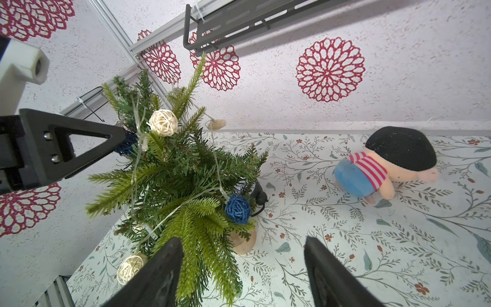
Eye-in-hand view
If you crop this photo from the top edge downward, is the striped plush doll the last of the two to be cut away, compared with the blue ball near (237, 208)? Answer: No
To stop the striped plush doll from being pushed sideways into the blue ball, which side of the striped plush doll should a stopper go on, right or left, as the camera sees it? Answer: Left
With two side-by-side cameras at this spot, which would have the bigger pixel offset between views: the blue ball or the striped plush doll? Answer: The blue ball
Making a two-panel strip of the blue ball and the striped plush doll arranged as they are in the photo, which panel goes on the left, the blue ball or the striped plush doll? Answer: The blue ball
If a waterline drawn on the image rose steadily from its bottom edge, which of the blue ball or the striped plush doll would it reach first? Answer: The blue ball
